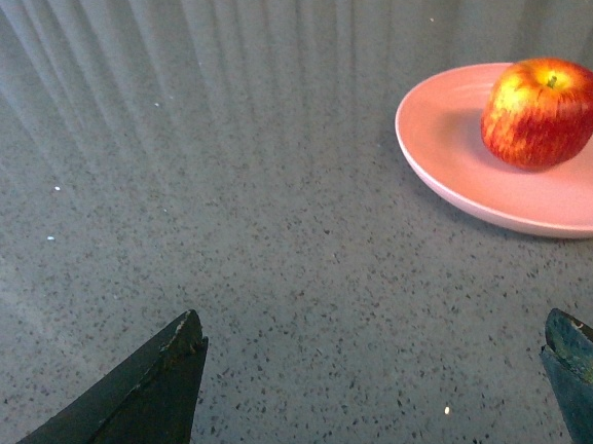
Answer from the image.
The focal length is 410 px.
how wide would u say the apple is 6.7 cm
